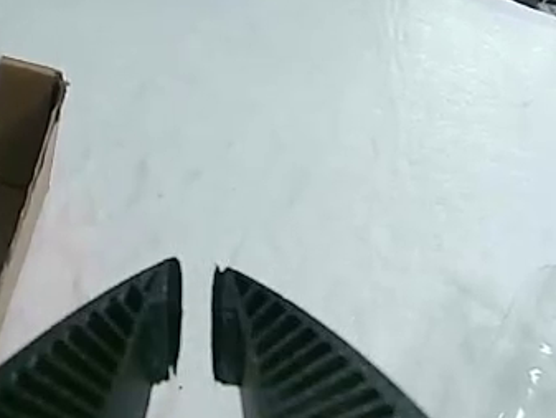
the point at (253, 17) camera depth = 37 cm
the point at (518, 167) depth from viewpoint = 34 cm
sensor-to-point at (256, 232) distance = 27 cm
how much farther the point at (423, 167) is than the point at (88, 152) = 5 cm
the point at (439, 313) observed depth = 27 cm
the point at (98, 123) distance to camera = 29 cm
